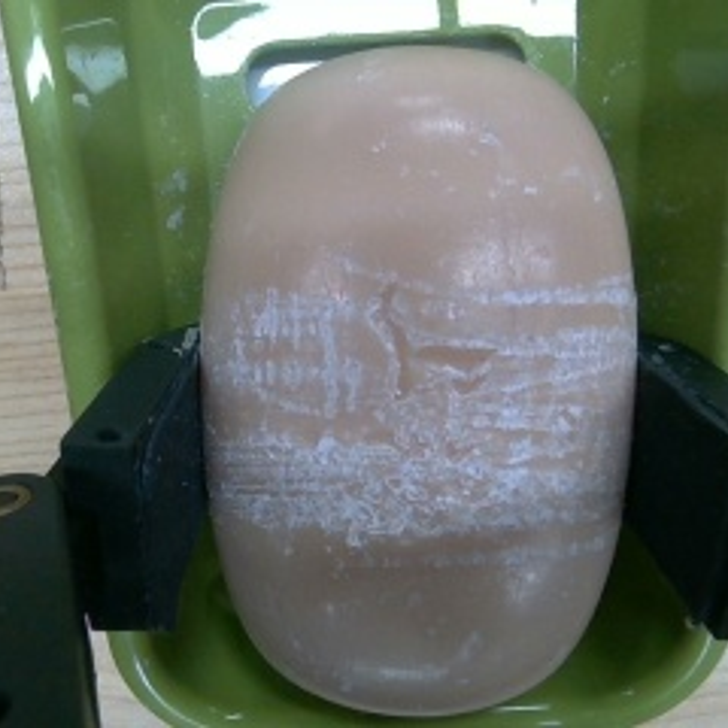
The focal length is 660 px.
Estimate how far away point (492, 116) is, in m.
0.071
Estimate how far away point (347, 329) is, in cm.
7.1
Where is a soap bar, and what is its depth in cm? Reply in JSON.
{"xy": [417, 307], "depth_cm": 7.0}
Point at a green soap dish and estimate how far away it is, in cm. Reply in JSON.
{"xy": [144, 77], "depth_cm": 10.3}
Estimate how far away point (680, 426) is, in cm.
7.2
